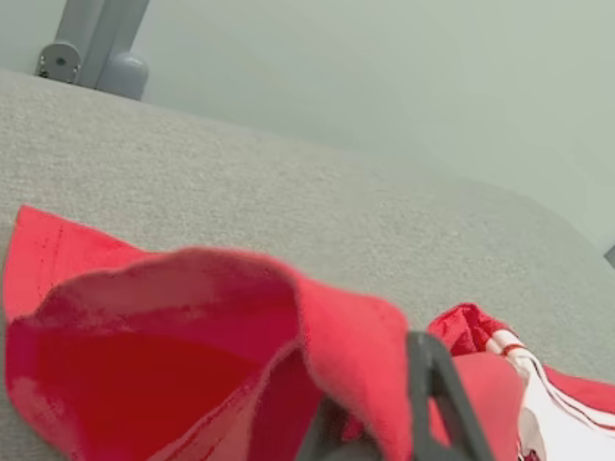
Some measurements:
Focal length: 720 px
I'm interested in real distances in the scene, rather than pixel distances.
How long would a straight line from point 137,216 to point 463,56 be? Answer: roughly 63.4 cm
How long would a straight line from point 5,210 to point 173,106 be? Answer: roughly 51.6 cm
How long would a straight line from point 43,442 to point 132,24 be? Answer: roughly 57.6 cm
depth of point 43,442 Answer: Looks like 25.7 cm.
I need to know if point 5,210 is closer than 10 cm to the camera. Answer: no
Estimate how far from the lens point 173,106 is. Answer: Its depth is about 83.5 cm.
